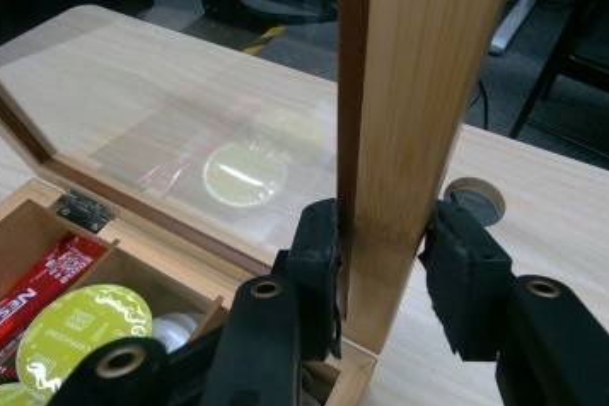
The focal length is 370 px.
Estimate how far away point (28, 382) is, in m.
0.157
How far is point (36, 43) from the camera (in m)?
0.429
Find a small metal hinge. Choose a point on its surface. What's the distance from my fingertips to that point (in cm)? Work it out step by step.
Where the fingertips would meet: pixel (378, 226), depth ≈ 11.2 cm
Small metal hinge: pixel (82, 210), depth ≈ 21.0 cm
Forward = object depth − fingertip depth = 21.0 − 11.2 = 9.8 cm
Right of the fingertips ≈ -16.1 cm
Down from the fingertips ≈ -0.3 cm
Straight-line distance = √(forward² + right² + down²) = √(9.8² + (-16.1)² + (-0.3)²) = 18.9 cm
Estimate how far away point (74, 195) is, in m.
0.214
